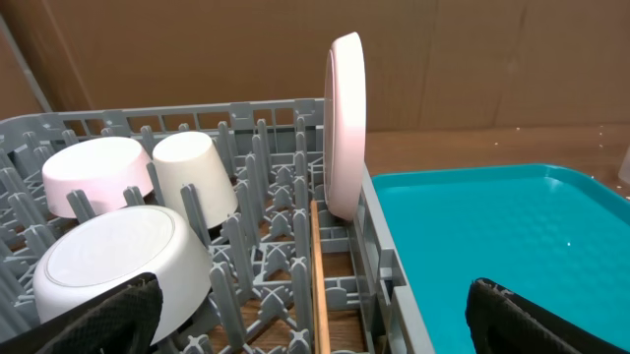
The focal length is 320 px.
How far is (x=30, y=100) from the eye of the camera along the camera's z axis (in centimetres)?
57.7

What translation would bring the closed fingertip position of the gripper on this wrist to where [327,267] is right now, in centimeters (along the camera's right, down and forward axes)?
(1.2, 5.5, 22.3)

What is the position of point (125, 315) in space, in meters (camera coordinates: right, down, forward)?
(-0.047, 0.034, 0.078)

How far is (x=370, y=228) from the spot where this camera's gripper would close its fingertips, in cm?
16.3

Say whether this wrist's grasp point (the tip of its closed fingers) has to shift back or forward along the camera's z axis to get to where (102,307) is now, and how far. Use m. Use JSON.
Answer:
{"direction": "back", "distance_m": 0.025}

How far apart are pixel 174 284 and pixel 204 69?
443 mm

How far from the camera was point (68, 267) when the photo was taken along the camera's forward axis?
20.4cm

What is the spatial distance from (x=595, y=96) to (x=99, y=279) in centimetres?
77.6

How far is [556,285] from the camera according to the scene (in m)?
0.288

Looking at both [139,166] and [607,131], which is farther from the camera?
[607,131]

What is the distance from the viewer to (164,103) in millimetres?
589

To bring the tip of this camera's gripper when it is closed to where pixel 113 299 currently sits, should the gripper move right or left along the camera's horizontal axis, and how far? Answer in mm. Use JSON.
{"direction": "left", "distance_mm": 46}

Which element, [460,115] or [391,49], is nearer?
[391,49]

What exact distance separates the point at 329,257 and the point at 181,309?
15.5cm

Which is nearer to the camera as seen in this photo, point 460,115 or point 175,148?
point 175,148

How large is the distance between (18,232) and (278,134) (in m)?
0.343

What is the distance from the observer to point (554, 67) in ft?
1.797

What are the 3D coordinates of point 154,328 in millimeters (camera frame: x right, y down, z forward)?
(-47, 44, 92)

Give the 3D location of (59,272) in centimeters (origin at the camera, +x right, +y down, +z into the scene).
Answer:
(-16.3, 6.0, 20.1)

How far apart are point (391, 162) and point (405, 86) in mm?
158

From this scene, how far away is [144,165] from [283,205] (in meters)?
0.165

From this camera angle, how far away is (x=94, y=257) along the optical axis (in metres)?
0.212

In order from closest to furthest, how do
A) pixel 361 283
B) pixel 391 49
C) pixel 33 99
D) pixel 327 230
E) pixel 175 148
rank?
pixel 361 283 < pixel 175 148 < pixel 327 230 < pixel 391 49 < pixel 33 99

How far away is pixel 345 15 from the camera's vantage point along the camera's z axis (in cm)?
50.5

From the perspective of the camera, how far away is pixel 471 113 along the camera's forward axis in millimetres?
594

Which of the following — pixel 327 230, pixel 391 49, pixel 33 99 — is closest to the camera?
pixel 327 230

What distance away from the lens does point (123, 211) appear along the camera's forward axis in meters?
0.253
